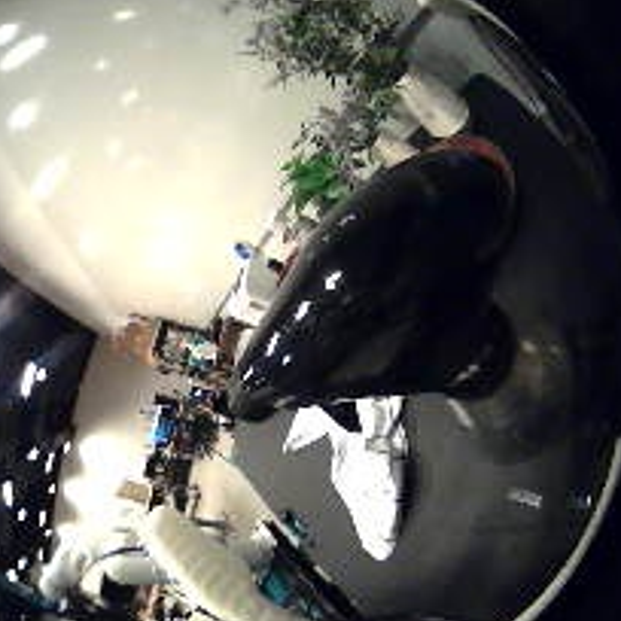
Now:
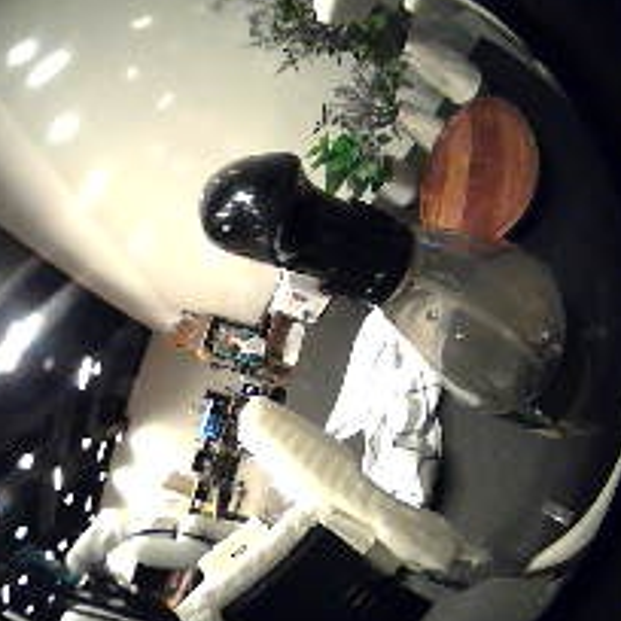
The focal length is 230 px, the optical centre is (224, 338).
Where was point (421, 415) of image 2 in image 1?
[386, 421]
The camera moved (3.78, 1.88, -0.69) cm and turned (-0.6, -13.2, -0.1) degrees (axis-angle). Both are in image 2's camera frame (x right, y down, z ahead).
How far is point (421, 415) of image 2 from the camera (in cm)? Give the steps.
In image 1: (386, 421)
Lens distortion: too large to triangulate
Estimated depth ~ 21.9 cm
